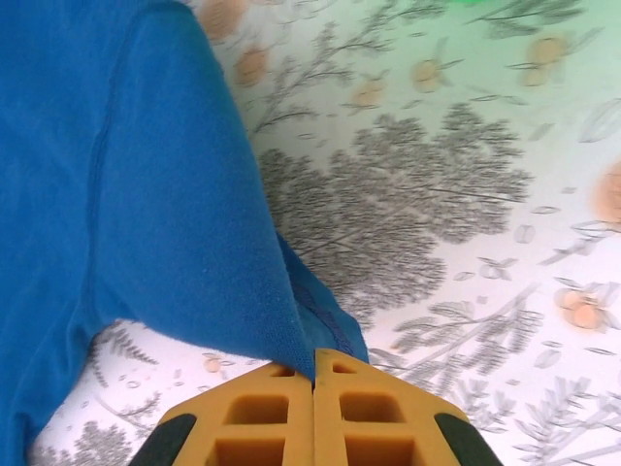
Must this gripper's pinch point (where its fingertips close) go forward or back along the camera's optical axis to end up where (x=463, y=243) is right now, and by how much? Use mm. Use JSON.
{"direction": "forward", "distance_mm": 71}

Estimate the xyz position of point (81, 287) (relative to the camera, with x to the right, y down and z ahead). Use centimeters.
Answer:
(-14.2, 3.4, 23.4)

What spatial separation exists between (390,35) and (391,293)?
0.12 metres

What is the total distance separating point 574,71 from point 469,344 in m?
0.12

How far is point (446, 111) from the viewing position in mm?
169

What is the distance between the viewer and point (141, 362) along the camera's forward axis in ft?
0.74

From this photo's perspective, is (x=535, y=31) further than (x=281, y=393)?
Yes

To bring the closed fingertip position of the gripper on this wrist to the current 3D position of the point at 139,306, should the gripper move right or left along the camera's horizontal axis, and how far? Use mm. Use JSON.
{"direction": "left", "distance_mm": 91}

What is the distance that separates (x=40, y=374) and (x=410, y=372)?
23.6 centimetres

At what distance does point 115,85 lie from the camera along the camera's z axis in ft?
0.71

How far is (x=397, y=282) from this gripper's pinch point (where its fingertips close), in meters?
0.09

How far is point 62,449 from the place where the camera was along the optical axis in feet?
0.81

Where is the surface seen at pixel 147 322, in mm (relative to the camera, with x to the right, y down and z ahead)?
(-87, 48, 200)

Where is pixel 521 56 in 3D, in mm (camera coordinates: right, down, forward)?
(88, -74, 159)

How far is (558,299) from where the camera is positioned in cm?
15.1

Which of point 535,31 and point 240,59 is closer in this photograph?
point 535,31

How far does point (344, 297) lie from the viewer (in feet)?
0.60

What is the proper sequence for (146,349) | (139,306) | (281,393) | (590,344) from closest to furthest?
(281,393)
(590,344)
(139,306)
(146,349)

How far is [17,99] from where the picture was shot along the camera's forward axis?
0.26 m

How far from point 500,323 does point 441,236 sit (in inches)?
1.70

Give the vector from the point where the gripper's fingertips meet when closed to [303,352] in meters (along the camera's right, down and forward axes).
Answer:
(-0.002, -0.007, -0.007)

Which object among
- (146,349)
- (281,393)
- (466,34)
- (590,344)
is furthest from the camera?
(146,349)

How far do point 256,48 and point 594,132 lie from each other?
0.534 ft

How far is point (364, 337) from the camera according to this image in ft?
0.58

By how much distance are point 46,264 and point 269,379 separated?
244mm

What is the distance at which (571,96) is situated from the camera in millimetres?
152
